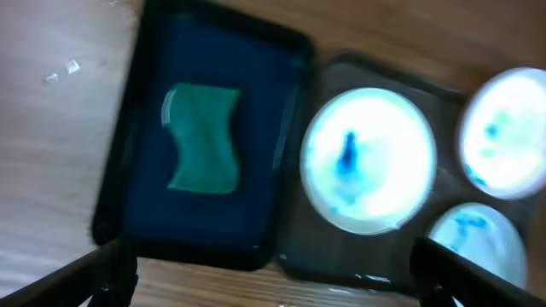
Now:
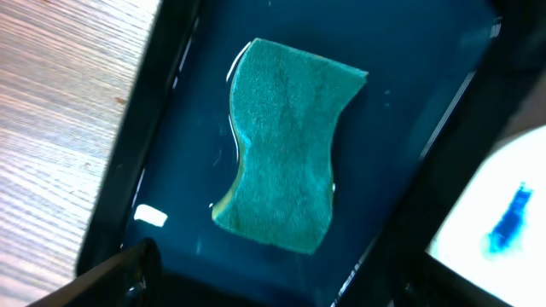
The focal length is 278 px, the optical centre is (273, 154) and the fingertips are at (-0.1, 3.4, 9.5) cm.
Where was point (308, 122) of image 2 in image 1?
[211, 121]
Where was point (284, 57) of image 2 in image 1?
[192, 90]
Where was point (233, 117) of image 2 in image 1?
[171, 126]
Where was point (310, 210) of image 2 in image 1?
[224, 168]
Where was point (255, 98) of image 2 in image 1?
[181, 114]
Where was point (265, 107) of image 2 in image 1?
[187, 118]
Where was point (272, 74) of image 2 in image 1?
[187, 100]
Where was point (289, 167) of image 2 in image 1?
[206, 147]
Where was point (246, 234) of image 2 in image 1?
[191, 190]
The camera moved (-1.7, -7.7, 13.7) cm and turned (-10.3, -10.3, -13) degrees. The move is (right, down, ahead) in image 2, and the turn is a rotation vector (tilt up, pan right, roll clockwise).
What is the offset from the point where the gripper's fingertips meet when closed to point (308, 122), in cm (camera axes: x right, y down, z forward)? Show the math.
In image 1: (211, 121)
Lens distortion: small
Corrected for the turn = (211, 121) rotated by (10.3, 10.3, 13) degrees = (275, 62)
Shift in y = 62 − 122 = -60 px
Pixels from centre = 62 − 154 = -92 px
Depth = (focal length × move down − pixels from centre × move ahead) / shift = (278 × (-7.7) − (-92) × 13.7) / (-60) = (-2140.6 − (-1260.4)) / (-60) = -880.2 / (-60) = 14.7 cm
Right of the camera = (x − centre x) × depth / focal length = (308 − 273) × 14.7 / 278 = 1.9 cm
Down from the camera = (y − centre y) × depth / focal length = (122 − 154) × 14.7 / 278 = -1.7 cm
From the fingertips = (right, down, depth) − fingertips = (1.9, -1.7, 14.7) − (-0.1, 3.4, 9.5) = (2.0, -5.1, 5.2) cm
Would closing now pinch that exact spot? no
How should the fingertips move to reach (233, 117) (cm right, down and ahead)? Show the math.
In image 1: (171, 126)
Lens distortion: small
Corrected for the turn = (171, 126) rotated by (10.3, 10.3, 13) degrees = (236, 60)
Shift in y = 60 − 117 = -57 px
Pixels from centre = 60 − 154 = -94 px
Depth = (focal length × move down − pixels from centre × move ahead) / shift = (278 × (-7.7) − (-94) × 13.7) / (-57) = (-2140.6 − (-1287.8)) / (-57) = -852.8 / (-57) = 15.0 cm
Right of the camera = (x − centre x) × depth / focal length = (233 − 273) × 15.0 / 278 = -2.2 cm
Down from the camera = (y − centre y) × depth / focal length = (117 − 154) × 15.0 / 278 = -2.0 cm
From the fingertips = (right, down, depth) − fingertips = (-2.2, -2.0, 15.0) − (-0.1, 3.4, 9.5) = (-2.1, -5.4, 5.5) cm
Would closing now pinch that exact spot? no
